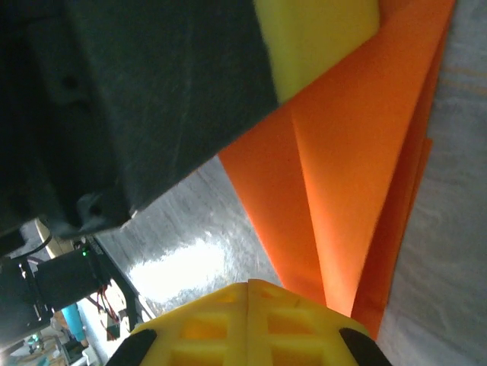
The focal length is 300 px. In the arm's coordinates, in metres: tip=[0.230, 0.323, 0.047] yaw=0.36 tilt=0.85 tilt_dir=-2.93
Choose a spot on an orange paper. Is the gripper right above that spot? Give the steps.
Orange paper: pixel (323, 174)
Going straight down, the gripper lands at: (305, 259)
Offset right in the image ≈ 0.007 m
Offset up in the image ≈ 0.035 m
Image right, in the arm's axes = (cos(yaw), sin(yaw)) = (cos(0.36), sin(0.36)) = (0.936, 0.352)
Image up, in the arm's axes = (-sin(yaw), cos(yaw)) = (-0.352, 0.936)
Move = offset right × image right + offset up × image up = 0.007 × (0.936, 0.352) + 0.035 × (-0.352, 0.936) = (-0.006, 0.035) m
New position = tip + move = (0.230, 0.323) + (-0.006, 0.035) = (0.224, 0.358) m
Length of the move = √((-0.006)² + 0.035²) = 0.036 m
Lined up (within 0.02 m)? 0.036 ≥ 0.02, so no
